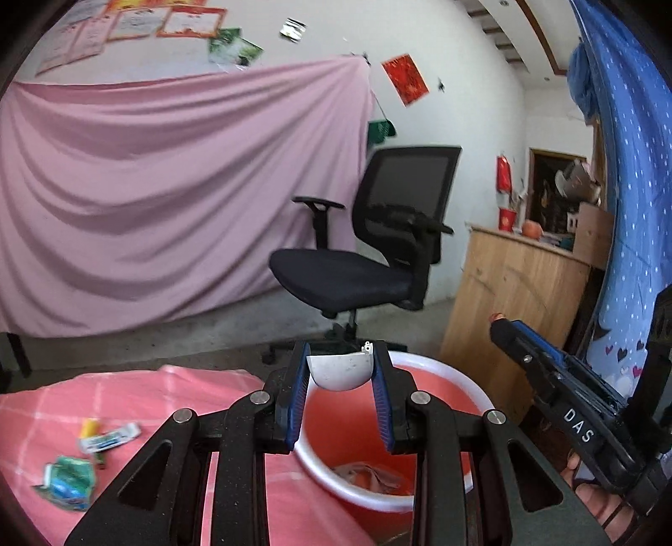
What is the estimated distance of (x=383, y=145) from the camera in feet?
3.959

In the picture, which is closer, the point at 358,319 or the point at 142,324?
the point at 142,324

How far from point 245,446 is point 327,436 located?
1.346ft

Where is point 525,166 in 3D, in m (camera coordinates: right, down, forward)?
(2.684, -1.670, 2.662)

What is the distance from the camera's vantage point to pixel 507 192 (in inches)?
87.79

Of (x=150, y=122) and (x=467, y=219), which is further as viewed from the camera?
(x=467, y=219)

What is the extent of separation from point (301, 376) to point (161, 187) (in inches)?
37.62

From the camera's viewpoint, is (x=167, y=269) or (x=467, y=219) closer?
(x=167, y=269)

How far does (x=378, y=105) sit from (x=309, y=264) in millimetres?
975

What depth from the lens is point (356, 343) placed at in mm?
991

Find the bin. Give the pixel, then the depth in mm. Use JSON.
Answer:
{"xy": [437, 370], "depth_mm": 389}

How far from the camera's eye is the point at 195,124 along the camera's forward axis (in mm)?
714

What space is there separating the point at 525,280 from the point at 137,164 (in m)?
1.315

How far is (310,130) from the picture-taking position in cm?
98.0

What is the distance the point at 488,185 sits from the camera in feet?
6.831

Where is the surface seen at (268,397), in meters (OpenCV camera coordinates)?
(-0.022, 0.037, 0.075)

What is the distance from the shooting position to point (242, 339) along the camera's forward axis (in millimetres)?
1170

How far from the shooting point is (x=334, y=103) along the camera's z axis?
98.8cm

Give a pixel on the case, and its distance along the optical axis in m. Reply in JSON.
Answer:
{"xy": [340, 373], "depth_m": 0.106}
